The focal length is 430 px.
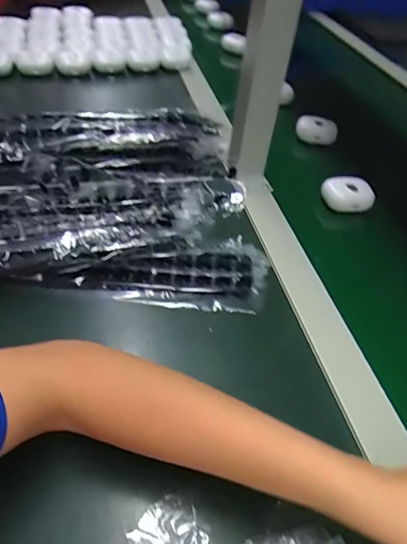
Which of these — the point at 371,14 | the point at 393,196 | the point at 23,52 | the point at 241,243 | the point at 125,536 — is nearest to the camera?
the point at 125,536

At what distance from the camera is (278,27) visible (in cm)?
44.0

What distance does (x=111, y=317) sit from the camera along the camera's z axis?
41.1 centimetres

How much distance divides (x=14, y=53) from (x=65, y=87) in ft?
0.343

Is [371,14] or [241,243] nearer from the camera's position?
[241,243]

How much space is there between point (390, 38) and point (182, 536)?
1.364 meters

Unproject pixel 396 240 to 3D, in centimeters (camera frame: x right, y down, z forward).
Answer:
(39.9, -6.5, 89.4)

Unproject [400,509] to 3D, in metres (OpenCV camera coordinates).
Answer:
(0.092, 0.111, 0.201)

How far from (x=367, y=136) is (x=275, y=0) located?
60.0 cm

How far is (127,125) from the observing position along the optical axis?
0.527 m

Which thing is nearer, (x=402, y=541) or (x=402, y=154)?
(x=402, y=541)

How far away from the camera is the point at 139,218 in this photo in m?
0.415

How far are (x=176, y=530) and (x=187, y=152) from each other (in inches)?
17.16

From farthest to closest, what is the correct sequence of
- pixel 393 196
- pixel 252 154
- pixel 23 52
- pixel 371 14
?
1. pixel 371 14
2. pixel 393 196
3. pixel 23 52
4. pixel 252 154

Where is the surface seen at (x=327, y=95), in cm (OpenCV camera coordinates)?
(28.8, -41.0, 100.5)

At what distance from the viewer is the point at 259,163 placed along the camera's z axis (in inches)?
21.15

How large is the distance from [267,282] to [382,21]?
1.106 metres

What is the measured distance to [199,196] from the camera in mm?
464

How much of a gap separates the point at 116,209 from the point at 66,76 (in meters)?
0.453

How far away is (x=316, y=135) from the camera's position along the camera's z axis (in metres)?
0.638

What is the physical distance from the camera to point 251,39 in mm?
459

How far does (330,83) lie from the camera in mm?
991

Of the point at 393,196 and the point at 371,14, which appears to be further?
the point at 371,14
